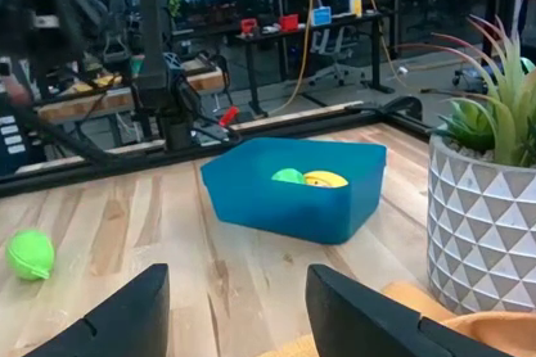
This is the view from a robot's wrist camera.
If the camera panned right, would the lime toy's distance from the centre of the view grow?
1) yes 2) no
Answer: 1) yes
To drag a selection box from the center of the lime toy to the center of the tupperware in top-origin pixel coordinates, would the y displacement be positive or negative?
1) negative 2) positive
Answer: 1) negative
Explaining to a person looking back at the camera: is the tupperware on their left or right relative to the lime toy?
1) left 2) right
Answer: 1) left
If the lime toy and the tupperware were each laid flat in a case, which would need the longer case, the tupperware or the lime toy?
1) the tupperware 2) the lime toy
Answer: 1) the tupperware
A snug case is made for the tupperware and another for the lime toy. Which case should the gripper reach for to store the lime toy, the smaller box or the bigger box?
1) the bigger box 2) the smaller box
Answer: 2) the smaller box
